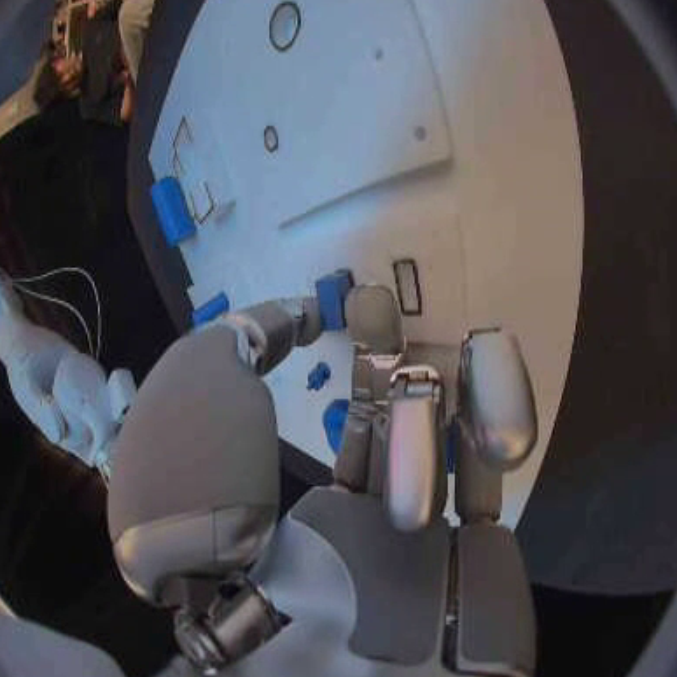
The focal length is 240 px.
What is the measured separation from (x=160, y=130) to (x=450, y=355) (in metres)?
0.34

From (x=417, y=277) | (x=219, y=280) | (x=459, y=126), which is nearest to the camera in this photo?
(x=459, y=126)

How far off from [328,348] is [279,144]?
118mm

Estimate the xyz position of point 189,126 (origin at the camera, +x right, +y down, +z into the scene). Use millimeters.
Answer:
(-111, -132, 131)

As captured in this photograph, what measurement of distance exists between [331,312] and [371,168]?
0.195ft

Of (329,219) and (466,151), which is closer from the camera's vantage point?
(466,151)

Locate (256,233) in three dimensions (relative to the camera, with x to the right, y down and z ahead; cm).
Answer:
(-6.1, -6.4, 16.5)

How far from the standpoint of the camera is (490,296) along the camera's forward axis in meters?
0.09

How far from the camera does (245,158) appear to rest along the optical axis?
0.13 m

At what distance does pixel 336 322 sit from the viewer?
0.12 m

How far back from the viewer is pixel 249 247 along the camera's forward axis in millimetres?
177

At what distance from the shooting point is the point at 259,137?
0.386ft

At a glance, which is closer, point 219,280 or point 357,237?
point 357,237

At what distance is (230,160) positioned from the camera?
143 millimetres

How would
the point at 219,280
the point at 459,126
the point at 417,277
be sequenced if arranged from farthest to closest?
the point at 219,280, the point at 417,277, the point at 459,126

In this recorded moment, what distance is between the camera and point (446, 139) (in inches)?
2.86

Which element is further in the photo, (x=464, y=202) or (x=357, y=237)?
(x=357, y=237)

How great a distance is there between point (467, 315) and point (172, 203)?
0.27 metres

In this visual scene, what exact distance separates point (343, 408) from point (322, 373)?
29 millimetres

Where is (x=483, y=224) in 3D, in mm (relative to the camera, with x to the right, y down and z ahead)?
(60, -38, 83)

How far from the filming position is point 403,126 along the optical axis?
7.9 cm

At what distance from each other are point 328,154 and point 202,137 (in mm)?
114

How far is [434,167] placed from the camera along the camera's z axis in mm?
84
